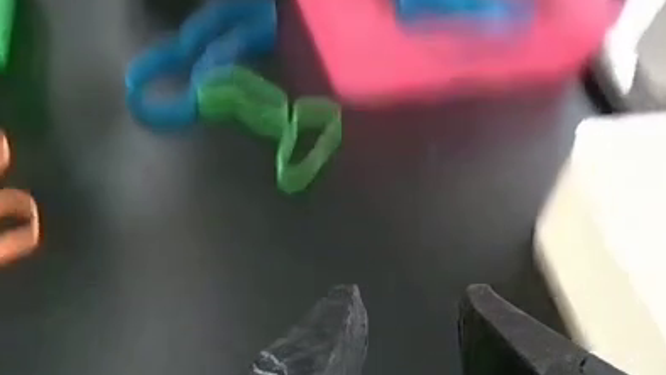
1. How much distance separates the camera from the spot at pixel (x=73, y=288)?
I'd say 313 millimeters.
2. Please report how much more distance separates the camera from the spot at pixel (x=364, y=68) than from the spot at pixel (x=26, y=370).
Roughly 129 millimeters.
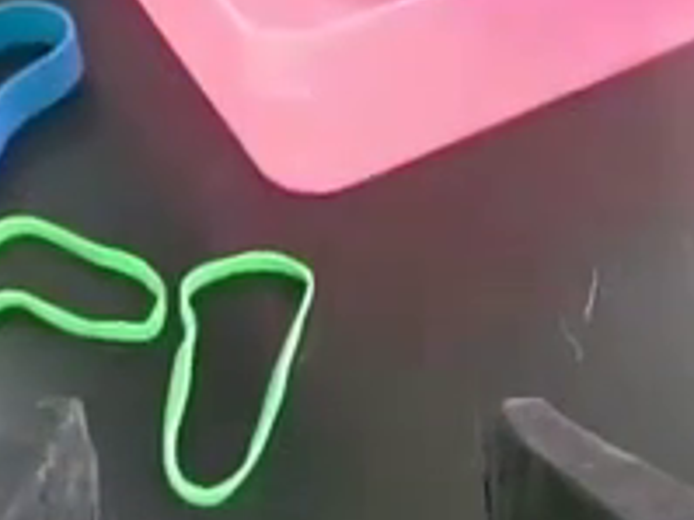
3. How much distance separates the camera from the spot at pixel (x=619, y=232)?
I'd say 318 millimeters.
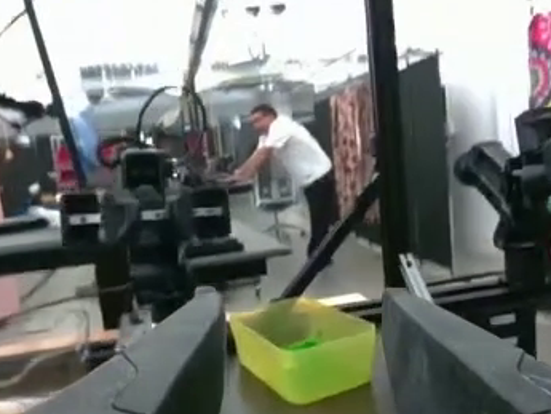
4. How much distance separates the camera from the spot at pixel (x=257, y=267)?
I'd say 1196 millimeters.
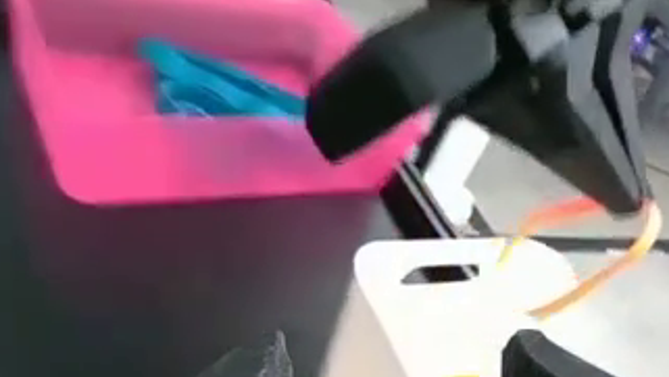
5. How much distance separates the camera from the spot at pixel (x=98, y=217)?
I'd say 394 millimeters.
